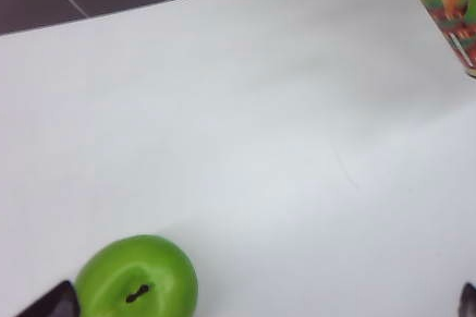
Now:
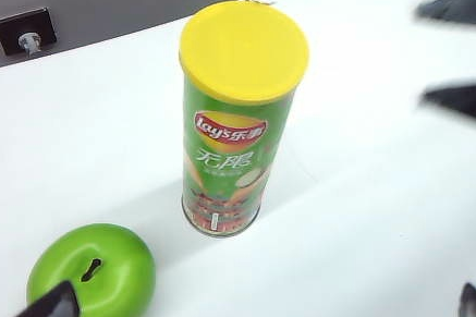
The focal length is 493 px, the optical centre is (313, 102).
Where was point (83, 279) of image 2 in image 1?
[128, 300]
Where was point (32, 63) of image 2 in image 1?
[65, 27]
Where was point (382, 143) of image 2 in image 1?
[426, 150]
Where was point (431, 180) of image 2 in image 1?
[472, 195]
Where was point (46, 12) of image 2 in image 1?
out of view
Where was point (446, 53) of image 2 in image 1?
out of view
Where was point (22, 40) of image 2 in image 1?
out of view
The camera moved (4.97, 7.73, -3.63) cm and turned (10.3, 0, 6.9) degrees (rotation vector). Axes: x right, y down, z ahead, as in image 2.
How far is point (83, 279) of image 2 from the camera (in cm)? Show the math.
Match in image 1: (128, 300)
Lens distortion: small
Corrected for the turn = (128, 300) rotated by (-10.3, 0, -6.9) degrees = (143, 436)
Shift in y = 436 - 279 = 157 px
Pixels from centre = 436 - 102 = 334 px
Depth = (focal length · move down - pixels from centre · move ahead) / shift = (493 · 7.73 - 334 · (-3.63)) / 157 = (3810.89 - (-1212.42)) / 157 = 5023.31 / 157 = 32.0 cm
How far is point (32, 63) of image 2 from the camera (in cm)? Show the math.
Match in image 1: (65, 27)
Lens distortion: small
Corrected for the turn = (65, 27) rotated by (-10.3, 0, -6.9) degrees = (65, 146)
Shift in y = 146 - 63 = 83 px
Pixels from centre = 146 - 102 = 44 px
Depth = (focal length · move down - pixels from centre · move ahead) / shift = (493 · 7.73 - 44 · (-3.63)) / 83 = (3810.89 - (-159.72)) / 83 = 3970.61 / 83 = 47.8 cm
